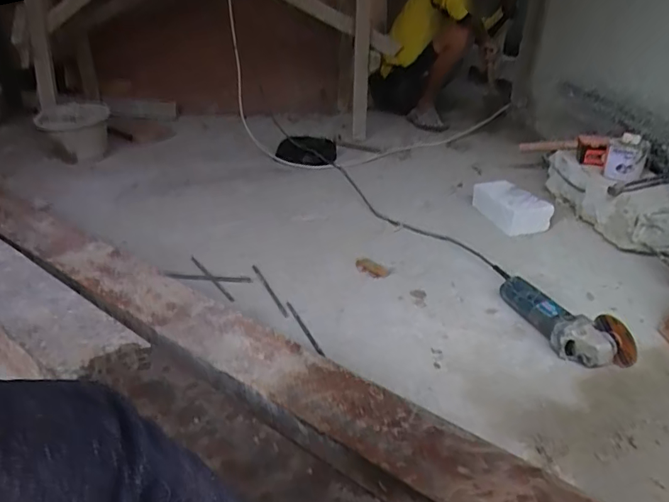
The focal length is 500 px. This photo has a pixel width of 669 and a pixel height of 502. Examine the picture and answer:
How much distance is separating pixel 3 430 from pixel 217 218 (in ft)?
3.896

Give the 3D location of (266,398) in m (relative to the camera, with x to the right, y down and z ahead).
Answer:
(-0.095, 0.206, 0.695)

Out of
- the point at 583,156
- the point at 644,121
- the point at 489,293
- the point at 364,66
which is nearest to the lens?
the point at 489,293

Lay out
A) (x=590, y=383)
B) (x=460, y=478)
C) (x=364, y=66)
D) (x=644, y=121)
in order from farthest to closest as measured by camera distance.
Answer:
(x=364, y=66) → (x=644, y=121) → (x=590, y=383) → (x=460, y=478)

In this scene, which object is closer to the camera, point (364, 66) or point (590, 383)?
point (590, 383)

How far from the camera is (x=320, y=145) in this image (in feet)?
5.254

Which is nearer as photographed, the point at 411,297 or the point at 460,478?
the point at 460,478

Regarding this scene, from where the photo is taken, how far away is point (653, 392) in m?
0.819

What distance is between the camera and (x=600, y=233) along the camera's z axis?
4.094 ft

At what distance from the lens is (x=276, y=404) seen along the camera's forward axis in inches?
27.06

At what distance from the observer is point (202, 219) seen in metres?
1.388

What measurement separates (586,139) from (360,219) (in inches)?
25.50

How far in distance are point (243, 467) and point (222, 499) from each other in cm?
25.9

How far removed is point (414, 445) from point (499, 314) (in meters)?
0.461

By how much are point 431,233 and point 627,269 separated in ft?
1.474

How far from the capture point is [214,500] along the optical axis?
29.4 cm

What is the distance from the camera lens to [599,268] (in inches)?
44.43

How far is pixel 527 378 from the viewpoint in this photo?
85.3 cm

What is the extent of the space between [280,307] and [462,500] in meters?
0.547

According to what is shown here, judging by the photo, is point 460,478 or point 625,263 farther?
point 625,263

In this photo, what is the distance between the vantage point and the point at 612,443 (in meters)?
0.734

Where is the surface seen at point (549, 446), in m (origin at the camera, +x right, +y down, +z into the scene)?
(0.314, 0.287, 0.724)

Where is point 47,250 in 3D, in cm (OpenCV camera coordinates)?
(-56.9, 0.0, 98.7)
